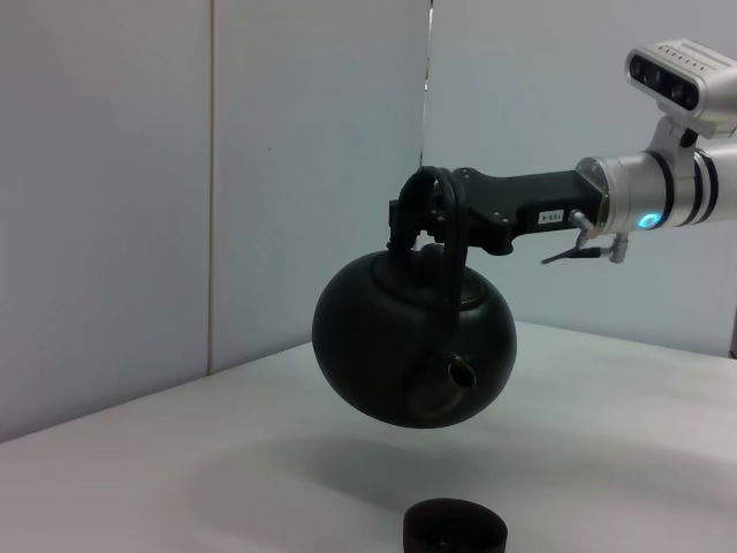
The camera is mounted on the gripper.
What's the depth of the teacup at column 455, row 531 in this frame?
A. 7.5 inches
B. 14.7 inches
B.
the white panelled wall at column 232, row 173 vs the teapot at column 415, row 347, which is further away
A. the teapot
B. the white panelled wall
B.
So which is further, pixel column 540, row 137 or pixel column 653, row 385?
A. pixel column 653, row 385
B. pixel column 540, row 137
B.
Find the distance between pixel column 121, row 174 and the camera.
A. 84.0 inches
B. 21.4 inches
C. 42.4 inches
D. 10.8 inches
B.
Who's farther from the camera here, pixel column 377, row 525 or pixel column 265, row 201?
A. pixel column 377, row 525
B. pixel column 265, row 201
B.
What distance is there between pixel column 540, row 137 and the teacup at column 455, row 531?
A. 50.0 inches
B. 23.7 inches
C. 72.6 inches
D. 34.5 inches
B.
I want to know how far pixel column 378, row 377 is from the camera.
A. 15.1 inches
B. 59.3 inches
C. 29.9 inches
D. 117.6 inches
A.
